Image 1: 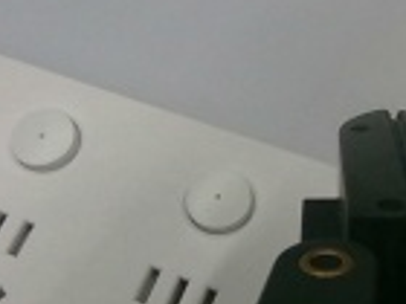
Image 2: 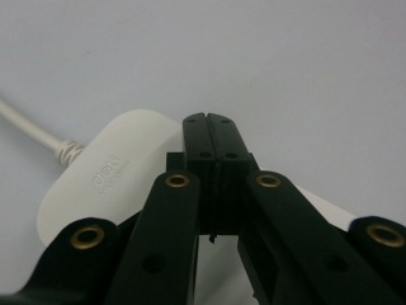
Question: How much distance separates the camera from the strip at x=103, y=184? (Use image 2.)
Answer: 0.104 m

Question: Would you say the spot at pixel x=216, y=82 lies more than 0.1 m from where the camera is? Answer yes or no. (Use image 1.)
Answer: Yes

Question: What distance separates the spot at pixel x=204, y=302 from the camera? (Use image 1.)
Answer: 0.134 m

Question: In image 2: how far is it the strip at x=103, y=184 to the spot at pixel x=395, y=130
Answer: 0.159 m

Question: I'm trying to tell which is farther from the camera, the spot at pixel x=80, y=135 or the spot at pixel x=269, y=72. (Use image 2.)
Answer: The spot at pixel x=269, y=72

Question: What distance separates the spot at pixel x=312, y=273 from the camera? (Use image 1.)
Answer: 0.073 m

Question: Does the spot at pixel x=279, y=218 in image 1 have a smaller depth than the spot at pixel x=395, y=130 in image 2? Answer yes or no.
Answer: Yes

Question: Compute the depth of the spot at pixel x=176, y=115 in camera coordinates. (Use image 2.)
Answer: 0.159 m

